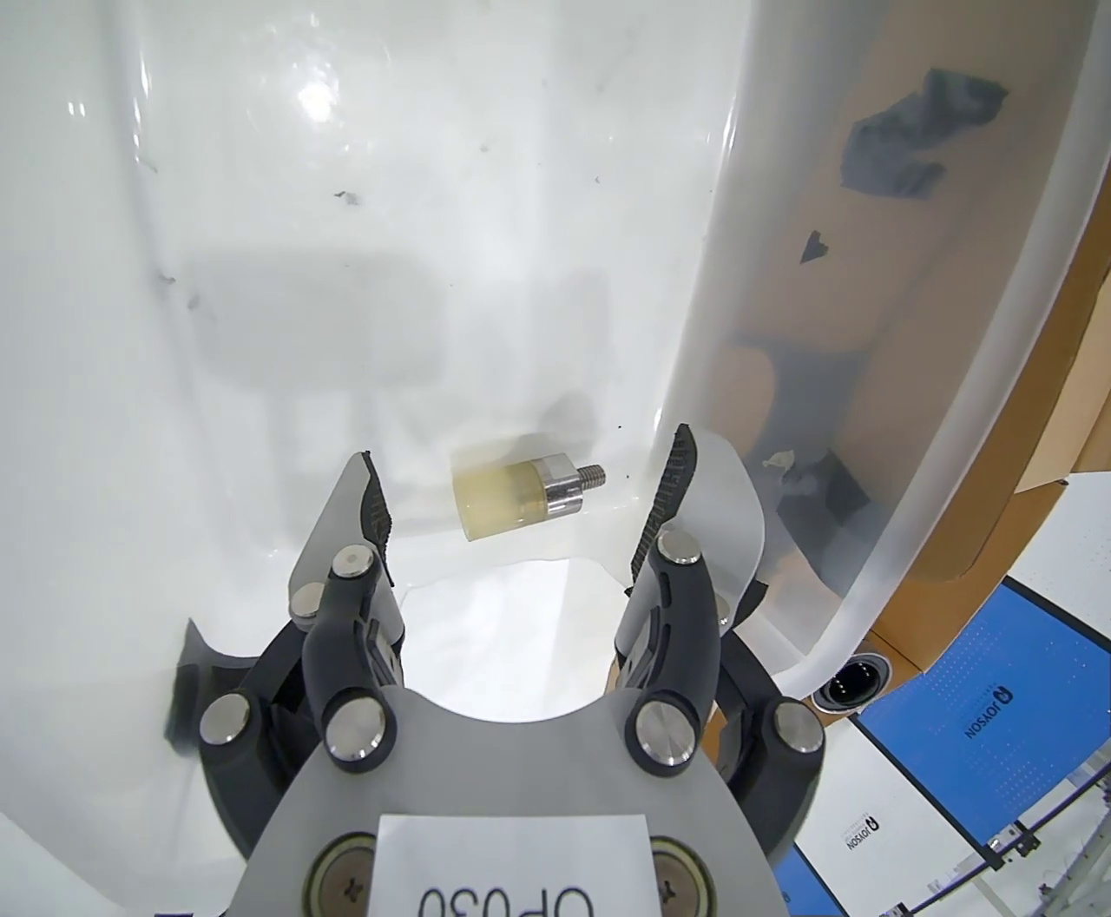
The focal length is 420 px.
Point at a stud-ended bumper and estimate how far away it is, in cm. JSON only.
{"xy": [514, 502], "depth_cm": 15.6}
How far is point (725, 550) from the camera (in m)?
0.09
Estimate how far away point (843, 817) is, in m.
2.94
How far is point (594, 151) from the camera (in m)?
0.13
